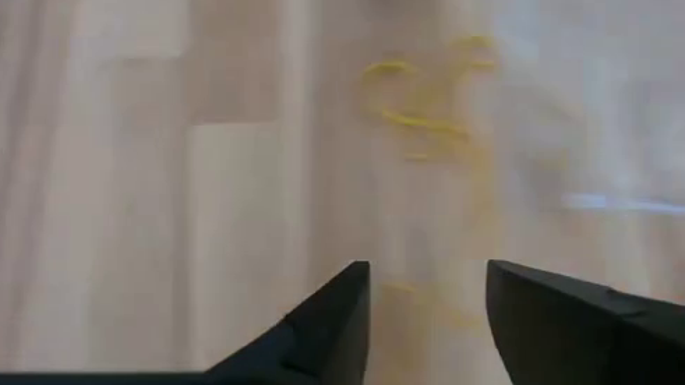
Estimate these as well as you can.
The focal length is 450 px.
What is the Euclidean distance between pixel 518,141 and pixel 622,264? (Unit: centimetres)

8.1

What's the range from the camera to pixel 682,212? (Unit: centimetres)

21.8

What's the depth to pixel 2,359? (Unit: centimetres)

20.0

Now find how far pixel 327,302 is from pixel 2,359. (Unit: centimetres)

19.1

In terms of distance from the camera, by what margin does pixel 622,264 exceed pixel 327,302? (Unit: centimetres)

13.3

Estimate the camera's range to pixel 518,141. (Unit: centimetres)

22.5

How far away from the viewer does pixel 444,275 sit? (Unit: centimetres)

21.0

